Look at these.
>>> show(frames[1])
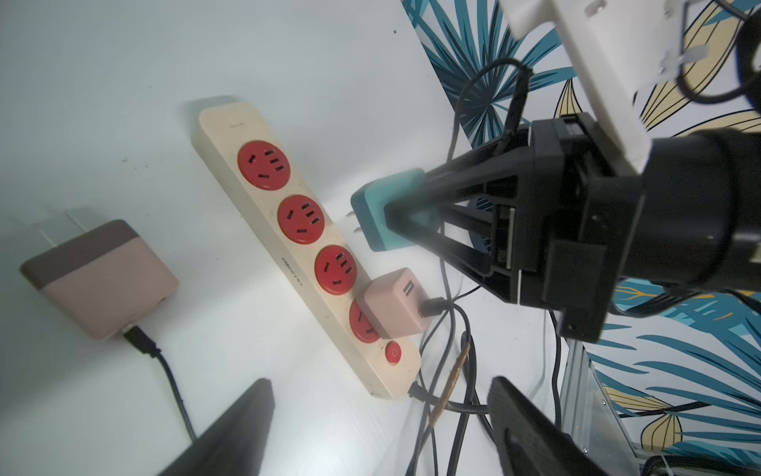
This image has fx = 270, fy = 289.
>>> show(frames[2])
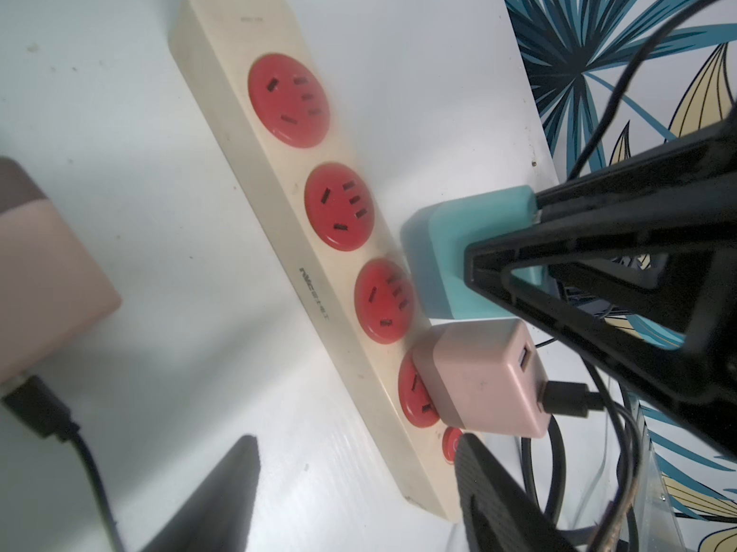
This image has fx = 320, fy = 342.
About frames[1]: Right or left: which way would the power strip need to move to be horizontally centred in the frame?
right
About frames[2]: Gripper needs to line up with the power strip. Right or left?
left
